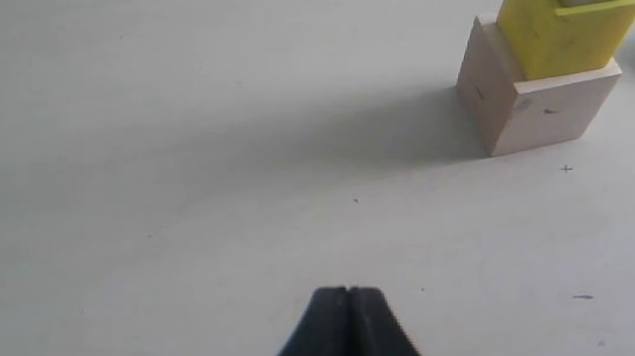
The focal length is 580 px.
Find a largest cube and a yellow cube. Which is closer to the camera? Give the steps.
Largest cube: at (521, 114), depth: about 42.0 cm
Yellow cube: at (555, 40), depth: about 37.2 cm
Comparison: 37.2 < 42.0
Answer: yellow cube
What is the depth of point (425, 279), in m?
0.406
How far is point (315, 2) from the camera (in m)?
0.555
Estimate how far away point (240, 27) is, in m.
0.535
